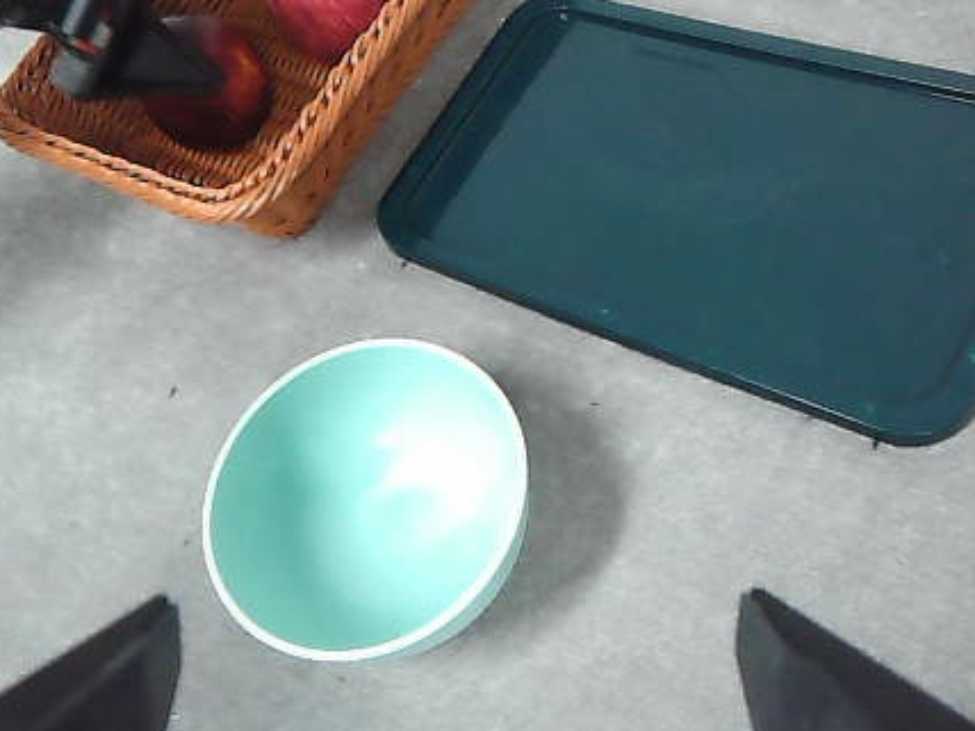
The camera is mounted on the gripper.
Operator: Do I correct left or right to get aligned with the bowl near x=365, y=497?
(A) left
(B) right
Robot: A
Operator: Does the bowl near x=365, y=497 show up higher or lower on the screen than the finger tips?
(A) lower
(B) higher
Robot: B
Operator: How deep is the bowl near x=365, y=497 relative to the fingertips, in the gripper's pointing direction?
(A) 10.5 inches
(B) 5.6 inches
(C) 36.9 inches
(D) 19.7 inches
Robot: A
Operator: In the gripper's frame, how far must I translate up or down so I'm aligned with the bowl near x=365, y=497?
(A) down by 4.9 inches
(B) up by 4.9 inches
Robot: A
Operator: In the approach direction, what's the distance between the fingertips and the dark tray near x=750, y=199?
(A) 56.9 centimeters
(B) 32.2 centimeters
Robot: B
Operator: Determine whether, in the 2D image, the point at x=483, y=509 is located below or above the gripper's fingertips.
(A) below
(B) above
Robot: B
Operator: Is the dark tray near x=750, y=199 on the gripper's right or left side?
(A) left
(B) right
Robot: B
